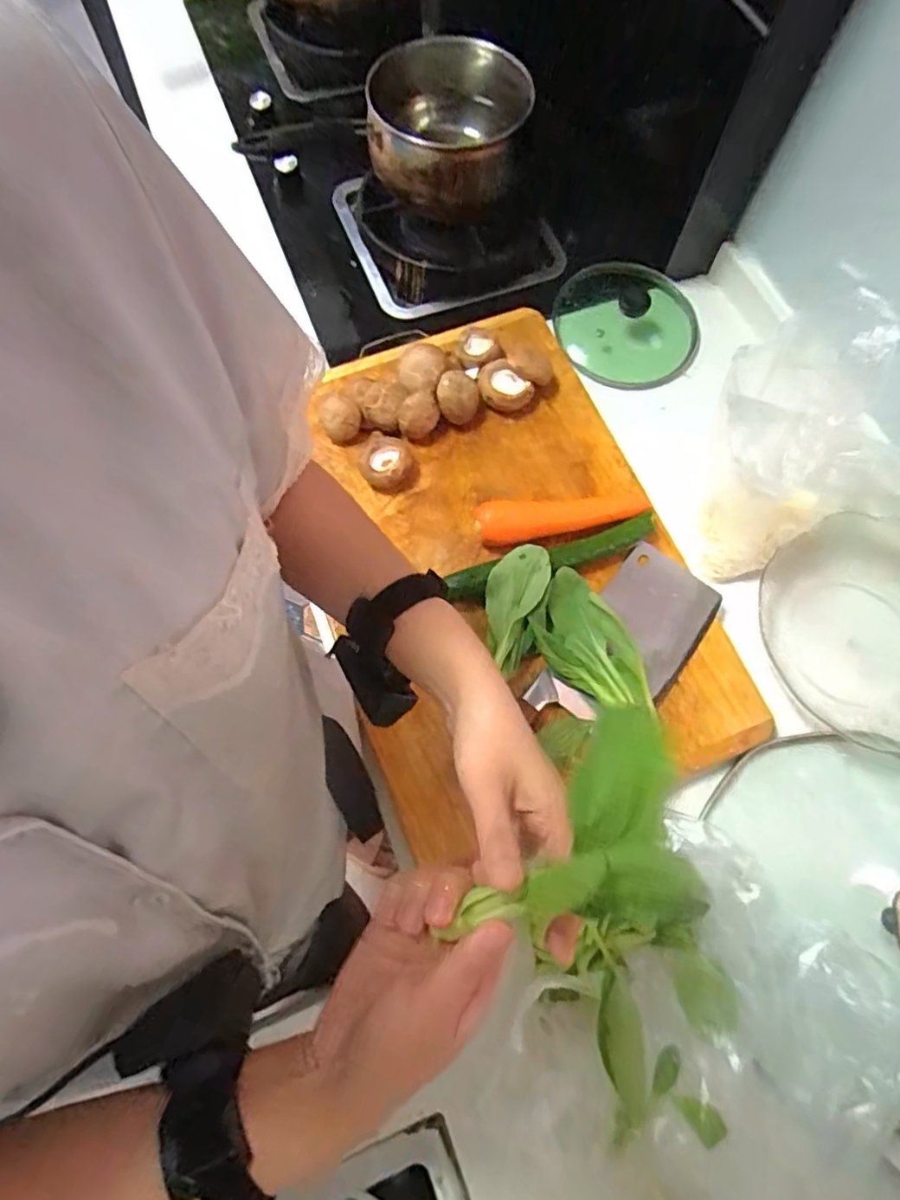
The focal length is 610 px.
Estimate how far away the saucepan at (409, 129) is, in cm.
71.9
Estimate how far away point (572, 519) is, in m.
0.609
